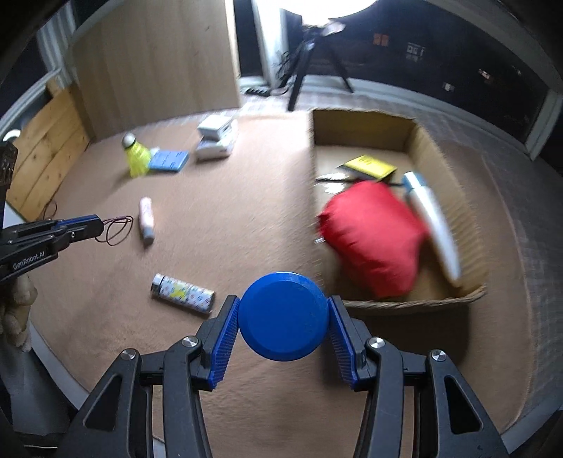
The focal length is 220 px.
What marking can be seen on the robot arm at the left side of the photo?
Light-coloured lettering is printed on the black arm.
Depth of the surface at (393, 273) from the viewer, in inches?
5.9
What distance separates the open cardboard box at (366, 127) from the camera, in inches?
10.5
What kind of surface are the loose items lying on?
They are lying on a flat, brown tabletop or covering.
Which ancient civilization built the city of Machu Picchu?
The Inca built Machu Picchu in what is now Peru.
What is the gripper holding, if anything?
The gripper is holding a round blue disc-shaped object between its two black fingers.
